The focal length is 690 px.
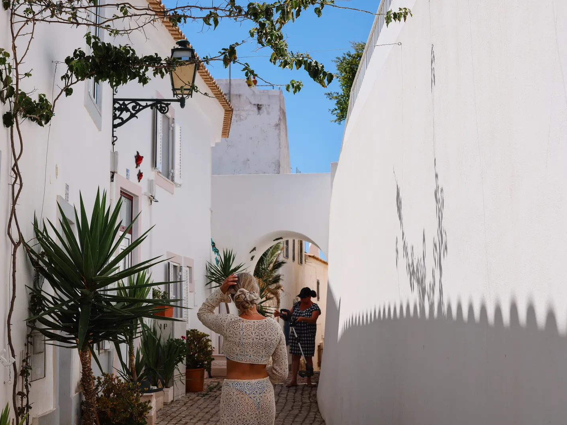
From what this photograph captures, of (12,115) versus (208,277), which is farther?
(208,277)

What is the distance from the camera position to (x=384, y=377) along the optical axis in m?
5.51

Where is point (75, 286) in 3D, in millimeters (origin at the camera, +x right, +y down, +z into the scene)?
(-1565, 561, 5152)

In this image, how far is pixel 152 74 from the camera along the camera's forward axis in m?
11.8

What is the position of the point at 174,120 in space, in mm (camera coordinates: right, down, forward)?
(-2068, -1757, 13050)

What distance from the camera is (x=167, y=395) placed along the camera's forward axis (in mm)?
10594

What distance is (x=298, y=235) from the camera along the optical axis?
19.5 m

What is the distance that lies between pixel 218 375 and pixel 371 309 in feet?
29.1

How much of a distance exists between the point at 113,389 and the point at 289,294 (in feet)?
70.3

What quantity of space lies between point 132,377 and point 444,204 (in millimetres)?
6251

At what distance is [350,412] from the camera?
704 centimetres

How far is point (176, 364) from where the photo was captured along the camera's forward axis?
10526 millimetres

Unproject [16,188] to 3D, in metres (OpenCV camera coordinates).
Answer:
(-1.94, -0.17, 4.97)

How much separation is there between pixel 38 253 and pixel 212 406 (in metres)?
5.84

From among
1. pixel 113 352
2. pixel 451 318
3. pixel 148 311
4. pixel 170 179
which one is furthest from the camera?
pixel 170 179

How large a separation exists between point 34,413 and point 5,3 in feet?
10.1

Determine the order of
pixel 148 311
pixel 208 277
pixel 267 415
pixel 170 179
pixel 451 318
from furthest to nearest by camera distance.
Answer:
pixel 208 277 → pixel 170 179 → pixel 148 311 → pixel 267 415 → pixel 451 318

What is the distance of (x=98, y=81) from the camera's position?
596 cm

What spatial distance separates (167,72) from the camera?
5.97 meters

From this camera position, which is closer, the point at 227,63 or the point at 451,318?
the point at 451,318

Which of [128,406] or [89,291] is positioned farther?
[128,406]

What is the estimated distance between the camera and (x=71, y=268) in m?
5.09

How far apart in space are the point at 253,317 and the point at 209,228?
11.9m
